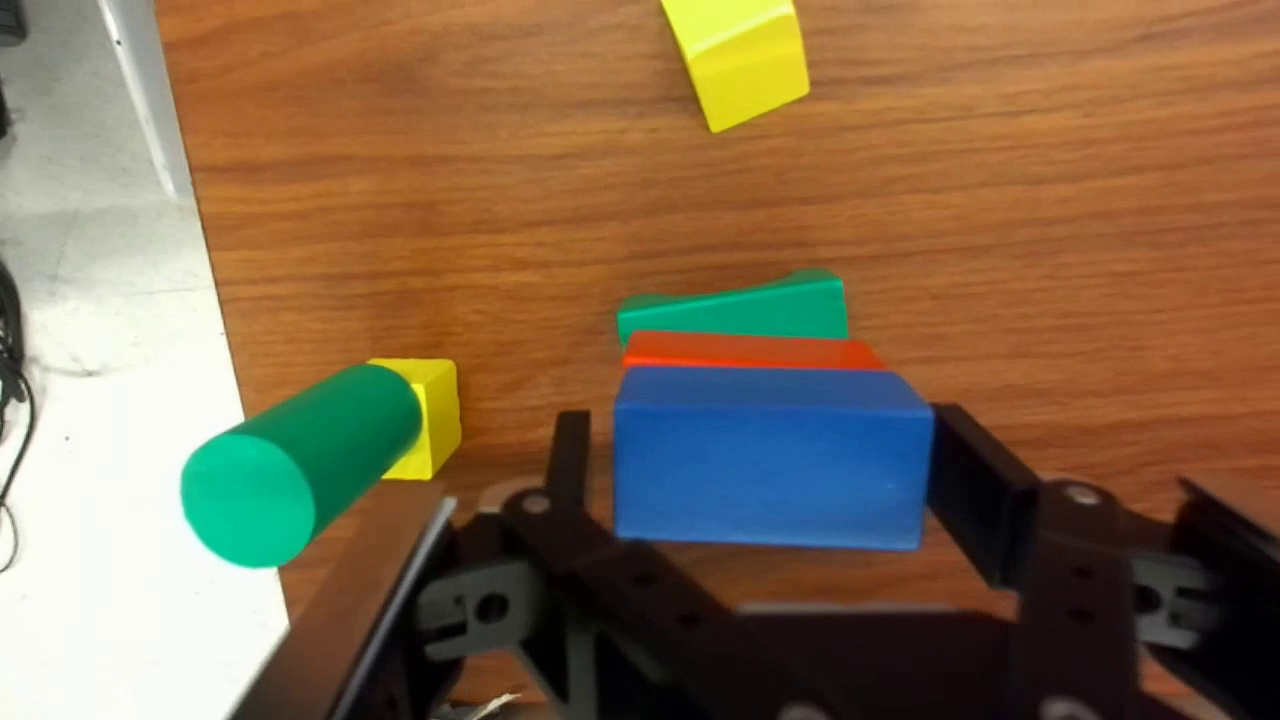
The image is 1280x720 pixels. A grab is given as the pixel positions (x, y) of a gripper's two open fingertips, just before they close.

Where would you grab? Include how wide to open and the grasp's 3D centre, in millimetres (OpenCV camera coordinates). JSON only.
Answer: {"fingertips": [[225, 369], [408, 536]], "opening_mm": 59, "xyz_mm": [-79, 22, 178]}

